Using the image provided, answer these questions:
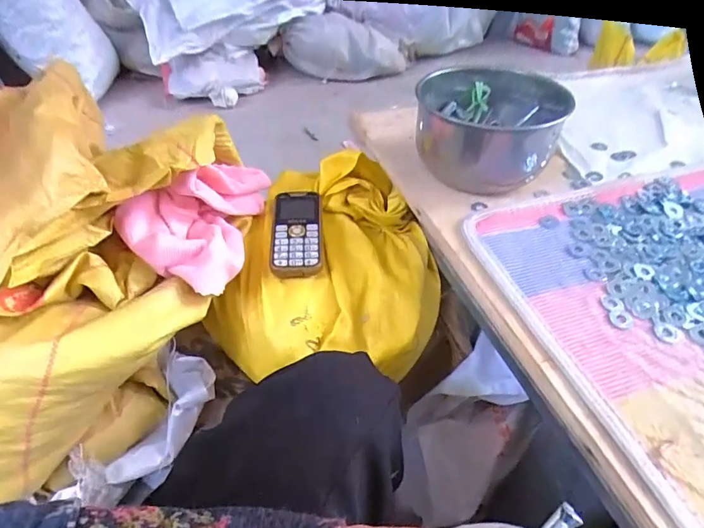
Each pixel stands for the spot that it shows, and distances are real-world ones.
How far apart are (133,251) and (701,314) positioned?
52.4 cm

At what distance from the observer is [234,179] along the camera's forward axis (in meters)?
0.540

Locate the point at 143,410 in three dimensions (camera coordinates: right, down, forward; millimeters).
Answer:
(-238, 167, 520)

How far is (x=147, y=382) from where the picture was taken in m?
0.519

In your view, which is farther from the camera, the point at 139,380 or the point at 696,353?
the point at 139,380

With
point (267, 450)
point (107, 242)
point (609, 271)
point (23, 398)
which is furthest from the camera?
point (107, 242)

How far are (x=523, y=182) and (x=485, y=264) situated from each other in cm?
15.3

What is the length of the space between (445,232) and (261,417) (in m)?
0.255

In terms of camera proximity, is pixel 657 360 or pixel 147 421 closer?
pixel 657 360

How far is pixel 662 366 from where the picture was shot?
348 mm

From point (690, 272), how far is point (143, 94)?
1529mm

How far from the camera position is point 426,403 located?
58.9 centimetres

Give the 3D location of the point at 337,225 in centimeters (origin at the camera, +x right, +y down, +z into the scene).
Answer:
(-1.8, -4.9, 57.3)

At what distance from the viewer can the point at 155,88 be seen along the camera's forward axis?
141.6 centimetres

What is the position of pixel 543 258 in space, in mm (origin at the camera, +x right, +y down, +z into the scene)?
(182, -6, 435)

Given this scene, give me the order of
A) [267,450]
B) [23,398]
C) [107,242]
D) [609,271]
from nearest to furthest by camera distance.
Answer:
[267,450] → [23,398] → [609,271] → [107,242]

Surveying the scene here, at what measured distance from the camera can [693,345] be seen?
364 mm

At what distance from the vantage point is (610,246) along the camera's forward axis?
0.455 m

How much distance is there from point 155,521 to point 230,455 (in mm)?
61

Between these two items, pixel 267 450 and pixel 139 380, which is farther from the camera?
pixel 139 380

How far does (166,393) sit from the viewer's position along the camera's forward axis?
535mm

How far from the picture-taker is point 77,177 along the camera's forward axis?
0.392 m

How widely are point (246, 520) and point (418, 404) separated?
345 mm
